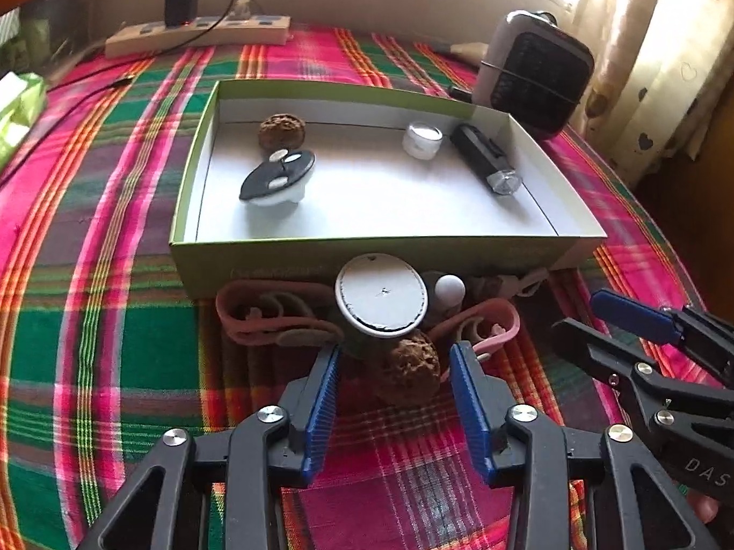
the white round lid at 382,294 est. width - 34 mm.
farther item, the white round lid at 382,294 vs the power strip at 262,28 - The power strip.
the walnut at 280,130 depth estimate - 173 mm.
